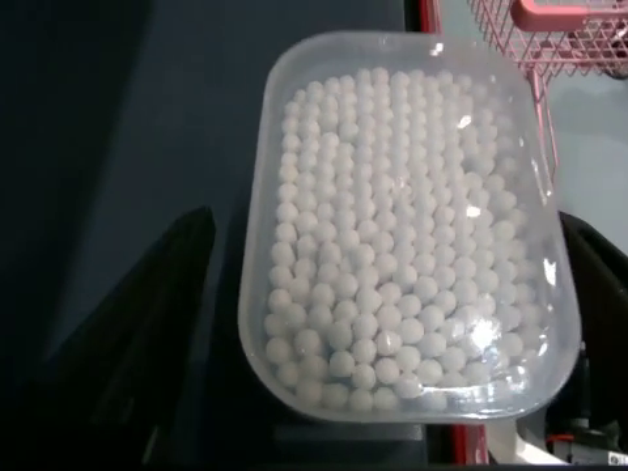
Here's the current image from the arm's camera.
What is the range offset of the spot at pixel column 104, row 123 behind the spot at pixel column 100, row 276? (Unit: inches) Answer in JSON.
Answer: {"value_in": 1.1}
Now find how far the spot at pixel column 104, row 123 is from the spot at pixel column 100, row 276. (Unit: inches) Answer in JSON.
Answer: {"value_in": 2.9}
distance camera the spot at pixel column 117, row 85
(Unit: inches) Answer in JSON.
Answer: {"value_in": 8.4}
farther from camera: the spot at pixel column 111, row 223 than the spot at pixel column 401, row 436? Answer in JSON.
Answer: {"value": true}
